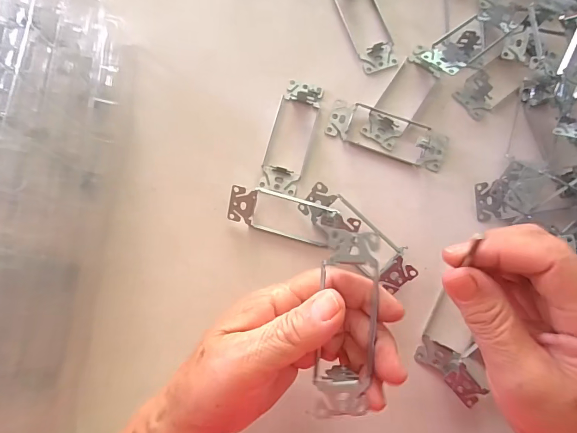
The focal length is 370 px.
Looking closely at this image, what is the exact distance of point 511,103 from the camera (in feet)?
1.10

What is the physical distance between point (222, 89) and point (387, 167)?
0.17 metres

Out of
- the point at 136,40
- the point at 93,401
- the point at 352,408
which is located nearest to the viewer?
the point at 352,408

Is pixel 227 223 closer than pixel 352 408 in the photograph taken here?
No

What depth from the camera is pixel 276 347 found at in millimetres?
193

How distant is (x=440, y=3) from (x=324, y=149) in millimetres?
188

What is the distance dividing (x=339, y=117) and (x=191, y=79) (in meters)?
0.14

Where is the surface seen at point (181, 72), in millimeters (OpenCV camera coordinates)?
(-99, -133, 344)

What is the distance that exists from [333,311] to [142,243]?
0.630ft

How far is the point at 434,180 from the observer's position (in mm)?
330

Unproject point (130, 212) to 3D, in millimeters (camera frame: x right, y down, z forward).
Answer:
(-134, -3, 315)

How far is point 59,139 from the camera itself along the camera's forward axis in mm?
279

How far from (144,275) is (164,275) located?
0.02m

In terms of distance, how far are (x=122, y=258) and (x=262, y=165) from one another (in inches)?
5.59

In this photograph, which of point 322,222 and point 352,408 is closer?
point 352,408

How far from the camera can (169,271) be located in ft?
1.03

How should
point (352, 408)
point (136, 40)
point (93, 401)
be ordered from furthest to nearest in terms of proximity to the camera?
point (136, 40) → point (93, 401) → point (352, 408)

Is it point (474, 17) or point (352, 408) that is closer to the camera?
point (352, 408)

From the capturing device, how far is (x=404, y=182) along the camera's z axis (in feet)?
1.08

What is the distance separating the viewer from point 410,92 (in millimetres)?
339

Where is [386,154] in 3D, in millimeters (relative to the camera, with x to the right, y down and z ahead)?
(88, -56, 332)

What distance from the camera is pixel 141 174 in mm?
323

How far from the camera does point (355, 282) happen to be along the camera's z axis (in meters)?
0.23
